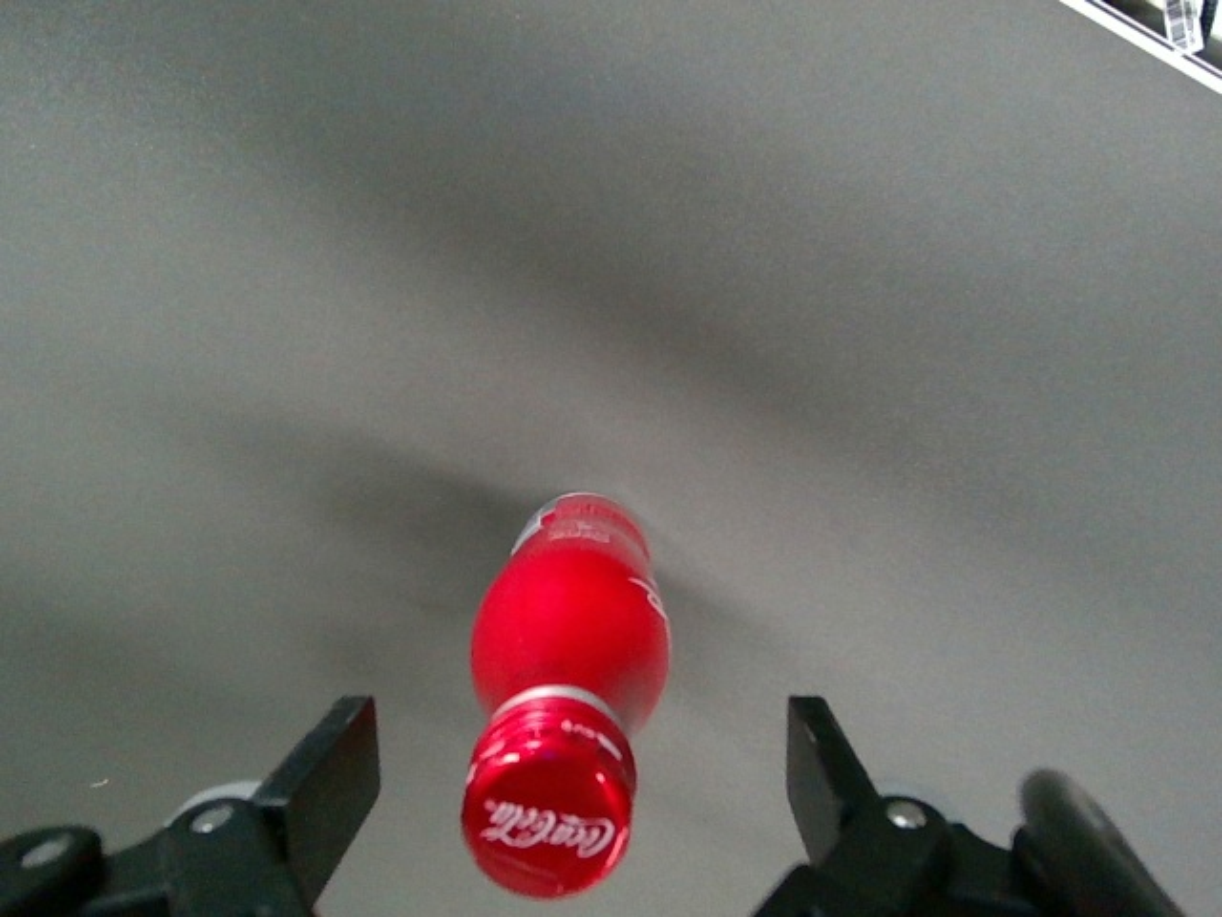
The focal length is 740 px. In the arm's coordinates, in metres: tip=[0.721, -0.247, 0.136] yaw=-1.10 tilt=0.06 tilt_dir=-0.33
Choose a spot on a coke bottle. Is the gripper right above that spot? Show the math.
Coke bottle: pixel (566, 667)
Going straight down, the gripper lands at: (573, 712)
Offset right in the image ≈ -0.002 m
Offset up in the image ≈ 0.012 m
Image right, in the arm's axes = (cos(yaw), sin(yaw)) = (cos(-1.10), sin(-1.10)) = (0.454, -0.891)
Image up, in the arm's axes = (-sin(yaw), cos(yaw)) = (0.891, 0.454)
Move = offset right × image right + offset up × image up = -0.002 × (0.454, -0.891) + 0.012 × (0.891, 0.454) = (0.010, 0.007) m
Goal = tip + move = (0.721, -0.247) + (0.010, 0.007) = (0.731, -0.240) m
Distance to move = √(0.010² + 0.007²) = 0.012 m
Lined up (within 0.02 m)? 0.012 < 0.02, so yes
